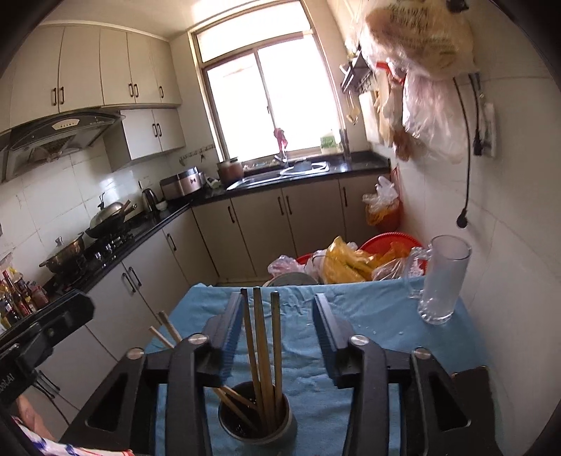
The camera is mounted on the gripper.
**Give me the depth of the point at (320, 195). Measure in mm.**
Around 1313 millimeters

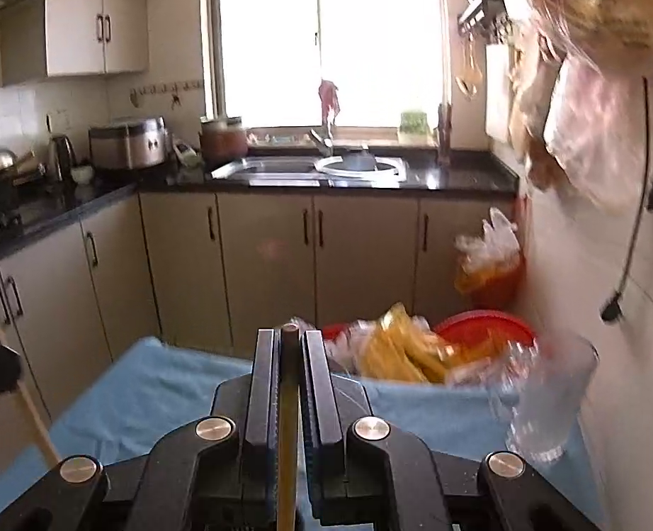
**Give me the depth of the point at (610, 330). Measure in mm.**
Around 642 millimeters

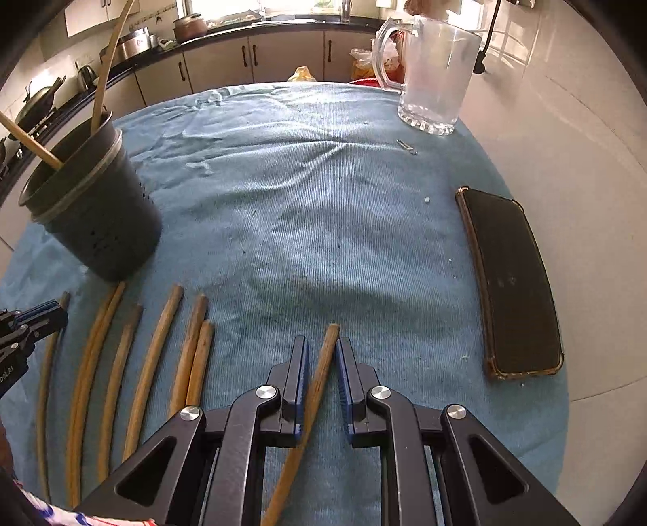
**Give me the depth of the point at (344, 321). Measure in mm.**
Around 136 millimeters

